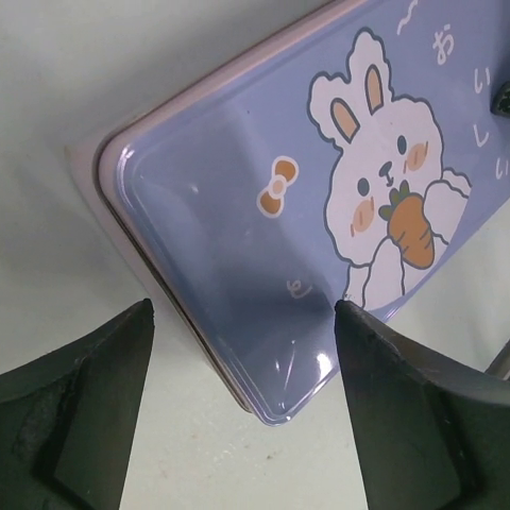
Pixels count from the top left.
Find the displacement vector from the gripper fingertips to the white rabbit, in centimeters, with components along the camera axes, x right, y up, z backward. 6.0, 3.8, -1.2
